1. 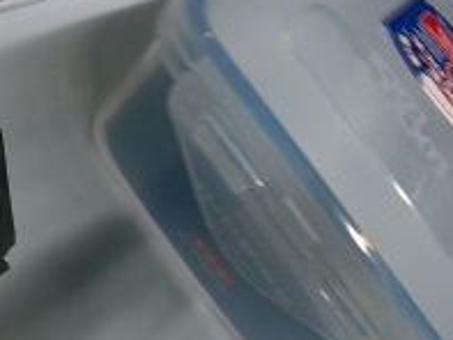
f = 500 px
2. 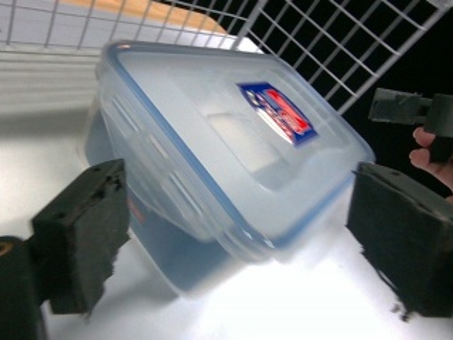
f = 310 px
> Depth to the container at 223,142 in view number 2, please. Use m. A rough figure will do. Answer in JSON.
{"estimate_m": 0.15}
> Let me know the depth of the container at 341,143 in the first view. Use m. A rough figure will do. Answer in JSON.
{"estimate_m": 0.13}
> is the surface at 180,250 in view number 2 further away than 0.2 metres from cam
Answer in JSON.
{"estimate": false}
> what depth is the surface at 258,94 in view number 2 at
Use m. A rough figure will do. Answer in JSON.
{"estimate_m": 0.20}
